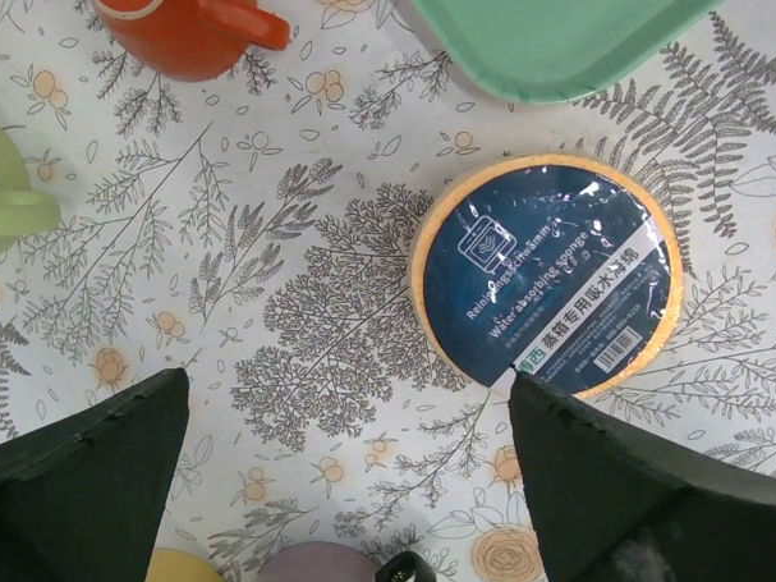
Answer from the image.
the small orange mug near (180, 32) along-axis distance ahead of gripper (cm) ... 14.1
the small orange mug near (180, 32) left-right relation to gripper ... left
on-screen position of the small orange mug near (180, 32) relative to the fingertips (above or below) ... above
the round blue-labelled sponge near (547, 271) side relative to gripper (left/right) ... right
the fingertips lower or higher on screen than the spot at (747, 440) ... higher
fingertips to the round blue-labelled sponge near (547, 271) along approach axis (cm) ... 7.1
